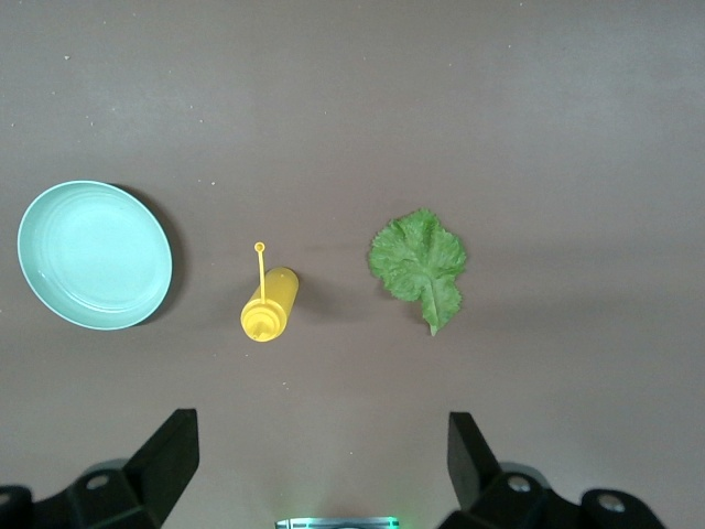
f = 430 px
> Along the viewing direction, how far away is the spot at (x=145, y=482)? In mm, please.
It's about 114mm away.
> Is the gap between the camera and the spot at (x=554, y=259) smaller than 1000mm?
yes
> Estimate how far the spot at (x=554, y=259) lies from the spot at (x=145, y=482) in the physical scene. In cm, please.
56.2cm
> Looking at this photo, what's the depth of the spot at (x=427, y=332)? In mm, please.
Maybe 597mm.
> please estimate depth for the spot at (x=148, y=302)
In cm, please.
Roughly 57.3cm from the viewpoint.
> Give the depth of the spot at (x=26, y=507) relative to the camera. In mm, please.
102mm, roughly.
